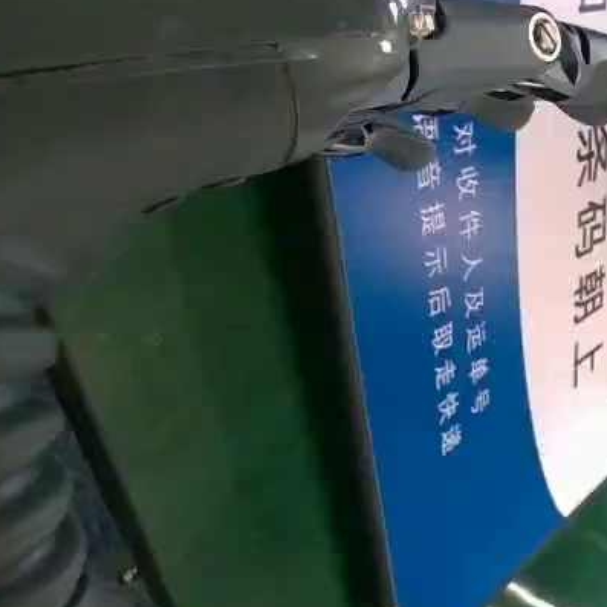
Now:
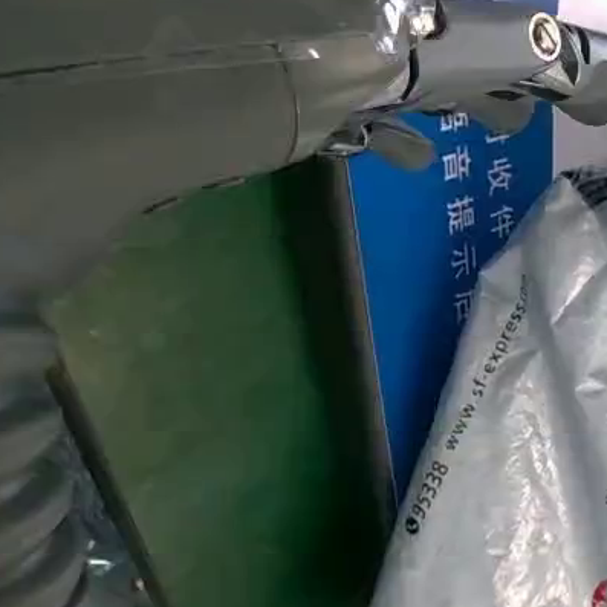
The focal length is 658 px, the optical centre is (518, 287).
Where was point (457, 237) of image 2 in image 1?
[430, 240]
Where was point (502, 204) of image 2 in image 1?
[470, 208]
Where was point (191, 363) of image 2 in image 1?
[186, 361]
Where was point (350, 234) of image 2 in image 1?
[334, 240]
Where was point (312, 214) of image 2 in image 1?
[295, 222]
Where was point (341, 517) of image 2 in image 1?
[325, 505]
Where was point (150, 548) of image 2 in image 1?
[149, 535]
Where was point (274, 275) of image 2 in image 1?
[261, 279]
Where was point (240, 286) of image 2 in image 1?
[230, 289]
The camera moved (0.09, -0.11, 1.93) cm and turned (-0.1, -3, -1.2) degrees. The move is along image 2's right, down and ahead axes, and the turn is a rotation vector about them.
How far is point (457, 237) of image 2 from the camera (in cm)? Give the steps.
Match in image 1: (430, 240)
Lens distortion: small
Corrected for the turn = (430, 240) rotated by (0.1, 3, 1.2) degrees = (466, 238)
Parallax in x = 466 - 457 = 9 px, too small to triangulate
Depth by eye ≈ 20.2 cm
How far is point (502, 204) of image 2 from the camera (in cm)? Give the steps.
Match in image 1: (470, 208)
Lens distortion: small
Corrected for the turn = (470, 208) rotated by (0.1, 3, 1.2) degrees = (506, 206)
Parallax in x = 506 - 502 = 4 px, too small to triangulate
Depth by eye ≈ 21.3 cm
